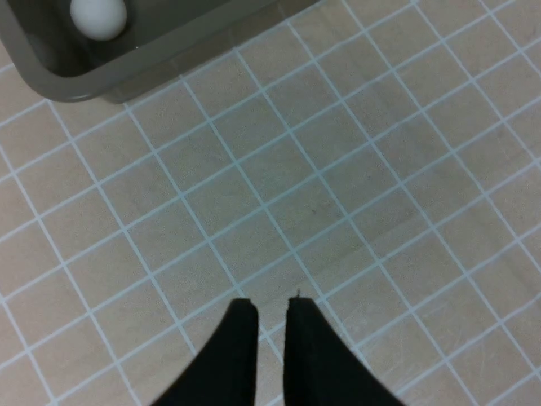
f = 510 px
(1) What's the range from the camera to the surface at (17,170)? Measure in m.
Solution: Looks like 0.375 m.
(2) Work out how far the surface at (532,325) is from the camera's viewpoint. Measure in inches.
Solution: Close to 14.3 in.
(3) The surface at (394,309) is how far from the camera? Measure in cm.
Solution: 36.1 cm from the camera.
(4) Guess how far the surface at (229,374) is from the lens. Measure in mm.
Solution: I'd say 82 mm.
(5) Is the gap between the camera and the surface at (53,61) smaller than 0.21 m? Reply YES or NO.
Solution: NO
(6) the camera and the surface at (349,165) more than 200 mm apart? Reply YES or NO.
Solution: YES
